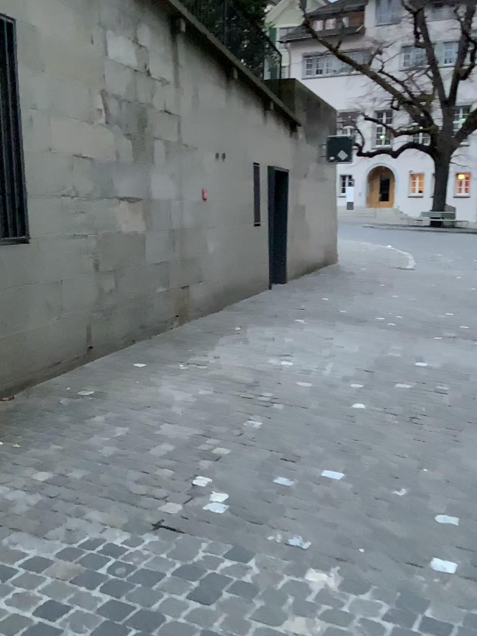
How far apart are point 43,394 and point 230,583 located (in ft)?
8.17

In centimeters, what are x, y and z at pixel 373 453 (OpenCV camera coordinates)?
(72, 72, 396)

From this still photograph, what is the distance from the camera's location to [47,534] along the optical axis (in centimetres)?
286

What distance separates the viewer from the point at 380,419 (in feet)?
15.1

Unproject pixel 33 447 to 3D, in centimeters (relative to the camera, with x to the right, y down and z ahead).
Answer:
(-104, 65, 381)

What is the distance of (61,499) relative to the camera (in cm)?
319

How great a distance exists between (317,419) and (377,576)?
1879mm

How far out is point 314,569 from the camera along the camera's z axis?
2707mm

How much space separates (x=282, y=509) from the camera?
126 inches

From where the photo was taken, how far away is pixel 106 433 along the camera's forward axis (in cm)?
407

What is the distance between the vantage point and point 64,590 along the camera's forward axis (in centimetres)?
247

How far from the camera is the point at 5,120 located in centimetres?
474

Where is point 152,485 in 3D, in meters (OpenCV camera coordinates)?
(-0.39, 0.75, 3.39)

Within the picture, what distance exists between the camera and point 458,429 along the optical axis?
14.6ft
